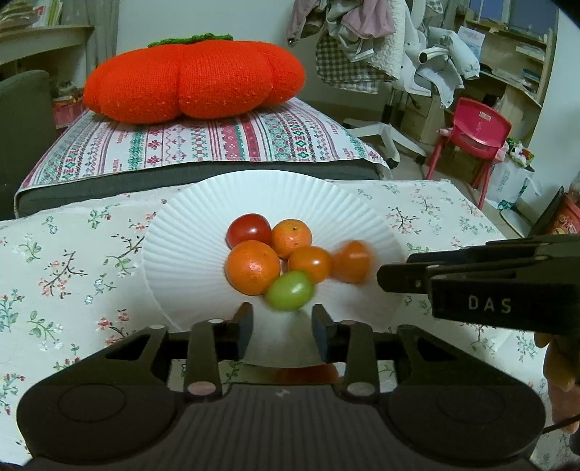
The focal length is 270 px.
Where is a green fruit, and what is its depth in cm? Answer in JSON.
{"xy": [290, 291], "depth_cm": 18.4}
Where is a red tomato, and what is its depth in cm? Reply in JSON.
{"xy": [248, 226], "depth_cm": 22.0}
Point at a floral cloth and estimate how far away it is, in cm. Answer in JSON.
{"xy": [75, 293], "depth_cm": 18.1}
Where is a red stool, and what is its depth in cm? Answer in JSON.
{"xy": [480, 129], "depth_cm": 90.5}
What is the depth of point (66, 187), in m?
0.242
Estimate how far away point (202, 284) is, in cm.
19.4
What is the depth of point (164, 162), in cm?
28.4
